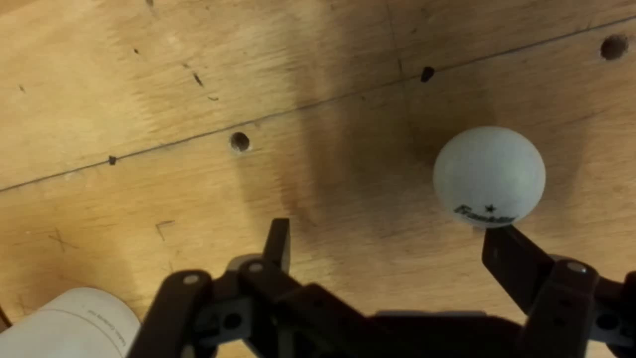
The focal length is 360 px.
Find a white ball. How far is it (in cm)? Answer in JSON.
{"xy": [489, 170], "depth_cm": 13.0}
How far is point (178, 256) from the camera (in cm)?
20.5
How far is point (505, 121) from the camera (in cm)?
15.7
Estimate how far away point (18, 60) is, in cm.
17.6
